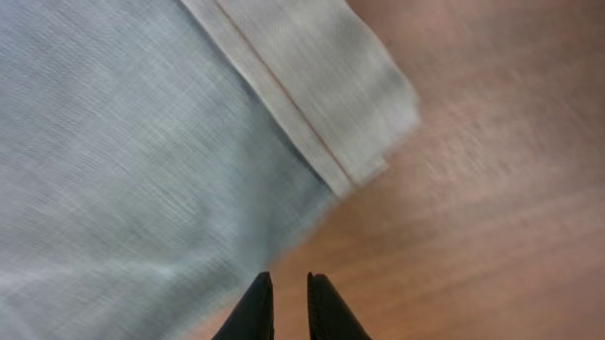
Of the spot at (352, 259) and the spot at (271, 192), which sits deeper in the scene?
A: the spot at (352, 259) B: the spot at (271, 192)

A: the spot at (352, 259)

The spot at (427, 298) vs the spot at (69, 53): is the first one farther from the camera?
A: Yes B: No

A: Yes

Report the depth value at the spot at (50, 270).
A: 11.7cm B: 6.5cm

A: 11.7cm

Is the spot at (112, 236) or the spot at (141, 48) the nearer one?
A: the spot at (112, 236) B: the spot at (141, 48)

B: the spot at (141, 48)

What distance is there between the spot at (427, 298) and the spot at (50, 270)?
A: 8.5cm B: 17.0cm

B: 17.0cm

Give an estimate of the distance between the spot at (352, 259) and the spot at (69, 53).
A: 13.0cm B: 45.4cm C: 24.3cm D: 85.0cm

A: 13.0cm

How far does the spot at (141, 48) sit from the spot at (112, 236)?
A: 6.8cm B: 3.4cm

A: 6.8cm

